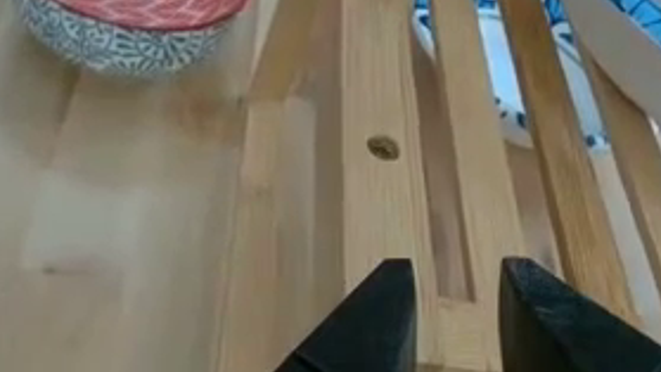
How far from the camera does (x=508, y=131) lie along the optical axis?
0.233 metres

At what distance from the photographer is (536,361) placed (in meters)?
0.087

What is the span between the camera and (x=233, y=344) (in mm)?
328

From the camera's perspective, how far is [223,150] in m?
0.398

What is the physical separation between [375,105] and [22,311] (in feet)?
0.618

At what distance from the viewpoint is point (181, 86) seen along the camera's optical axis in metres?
0.421

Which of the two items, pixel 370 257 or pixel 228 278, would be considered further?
pixel 228 278

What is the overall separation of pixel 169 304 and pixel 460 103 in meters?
0.178

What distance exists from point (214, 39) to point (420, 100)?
0.186 m

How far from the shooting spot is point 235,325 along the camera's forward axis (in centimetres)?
33.4

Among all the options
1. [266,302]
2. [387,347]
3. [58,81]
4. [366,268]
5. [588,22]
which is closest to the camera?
[387,347]

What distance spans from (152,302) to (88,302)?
0.082 feet

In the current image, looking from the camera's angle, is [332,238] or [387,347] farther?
[332,238]

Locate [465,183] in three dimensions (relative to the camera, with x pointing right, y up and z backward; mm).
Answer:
(33, 1, -185)

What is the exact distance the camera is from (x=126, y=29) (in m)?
0.355

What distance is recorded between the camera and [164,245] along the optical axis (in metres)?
0.351

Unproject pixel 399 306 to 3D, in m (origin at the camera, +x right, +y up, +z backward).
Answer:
(0.008, -0.014, -0.089)

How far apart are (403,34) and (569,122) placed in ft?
0.176

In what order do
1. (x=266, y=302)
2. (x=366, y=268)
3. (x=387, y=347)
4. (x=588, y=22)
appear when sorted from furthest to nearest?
(x=266, y=302)
(x=588, y=22)
(x=366, y=268)
(x=387, y=347)

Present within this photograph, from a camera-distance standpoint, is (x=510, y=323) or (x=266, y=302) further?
(x=266, y=302)

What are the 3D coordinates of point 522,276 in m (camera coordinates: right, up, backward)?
(0.025, -0.012, -0.098)

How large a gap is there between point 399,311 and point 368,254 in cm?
7.7

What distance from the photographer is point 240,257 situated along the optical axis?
355mm
